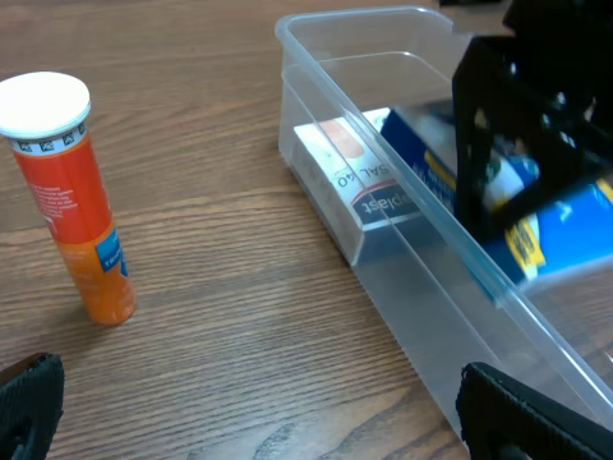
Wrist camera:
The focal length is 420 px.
Operator: In order to align with the container at (35, 106), should the arm translate left or right?
Robot: Left.
Operator: What forward distance along the approach axis separates the fingertips from the container at (35, 106)?
Robot: 6.6 cm.
Operator: How much up or down, in end-effector terms, separates the jaws' aim from the container at (35, 106)?
Robot: 5.0 cm up.
